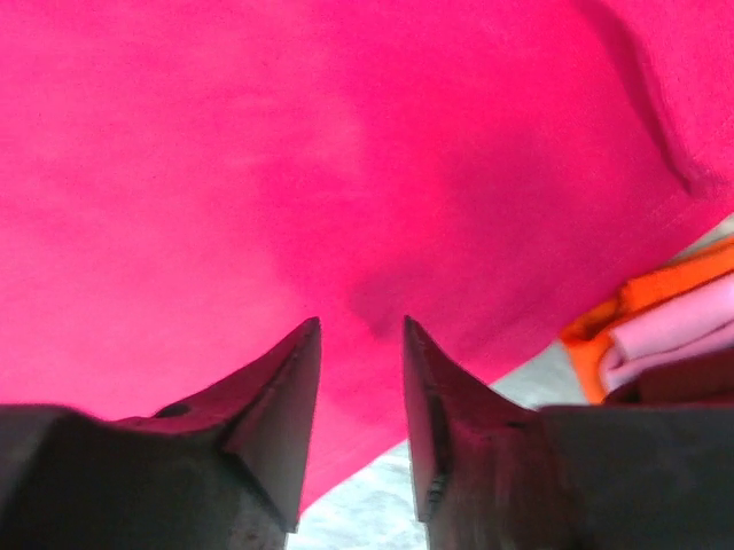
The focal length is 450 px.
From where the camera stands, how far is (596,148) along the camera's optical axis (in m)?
0.132

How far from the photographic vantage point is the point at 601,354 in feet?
0.514

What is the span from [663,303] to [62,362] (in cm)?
22.2

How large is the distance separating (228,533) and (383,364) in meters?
0.114

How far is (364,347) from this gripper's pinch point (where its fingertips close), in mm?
29

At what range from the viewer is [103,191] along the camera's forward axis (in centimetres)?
13.8

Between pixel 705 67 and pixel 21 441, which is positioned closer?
pixel 21 441

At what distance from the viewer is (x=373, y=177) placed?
0.136 meters

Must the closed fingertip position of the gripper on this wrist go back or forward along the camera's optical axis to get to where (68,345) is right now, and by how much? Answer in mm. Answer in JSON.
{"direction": "forward", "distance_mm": 22}

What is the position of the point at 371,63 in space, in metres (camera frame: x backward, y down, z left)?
(-0.115, -0.053, 0.001)

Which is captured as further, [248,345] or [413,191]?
[248,345]

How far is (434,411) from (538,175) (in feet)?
0.290

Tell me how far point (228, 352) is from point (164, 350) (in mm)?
25

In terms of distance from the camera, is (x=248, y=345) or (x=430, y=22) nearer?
(x=430, y=22)

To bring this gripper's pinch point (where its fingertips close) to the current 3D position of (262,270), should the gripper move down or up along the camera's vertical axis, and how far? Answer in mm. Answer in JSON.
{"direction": "up", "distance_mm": 19}

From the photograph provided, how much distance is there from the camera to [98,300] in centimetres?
16.0

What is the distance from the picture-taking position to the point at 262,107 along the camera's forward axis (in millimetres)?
124

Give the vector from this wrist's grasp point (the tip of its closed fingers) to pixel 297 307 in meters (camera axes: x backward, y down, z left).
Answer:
(-0.015, -0.006, 0.023)

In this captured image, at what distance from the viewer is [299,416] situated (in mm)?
118

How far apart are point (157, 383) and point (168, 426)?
0.141 m

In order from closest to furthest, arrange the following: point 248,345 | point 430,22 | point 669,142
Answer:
1. point 430,22
2. point 669,142
3. point 248,345

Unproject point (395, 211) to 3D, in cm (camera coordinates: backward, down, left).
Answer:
(-14.3, -1.9, -0.6)

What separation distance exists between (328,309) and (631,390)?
104 millimetres

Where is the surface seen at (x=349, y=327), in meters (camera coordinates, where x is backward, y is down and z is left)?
(-0.170, 0.021, 0.010)

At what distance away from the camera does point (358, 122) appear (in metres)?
0.126

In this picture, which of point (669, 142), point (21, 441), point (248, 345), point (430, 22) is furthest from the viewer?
point (248, 345)

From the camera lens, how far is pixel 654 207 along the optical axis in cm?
14.2
